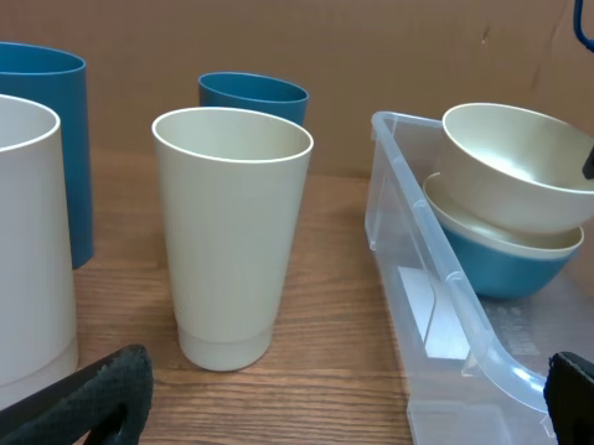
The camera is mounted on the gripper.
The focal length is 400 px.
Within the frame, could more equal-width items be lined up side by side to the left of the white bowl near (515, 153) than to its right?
Yes.
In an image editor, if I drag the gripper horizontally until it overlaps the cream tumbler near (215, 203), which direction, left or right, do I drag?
Left.
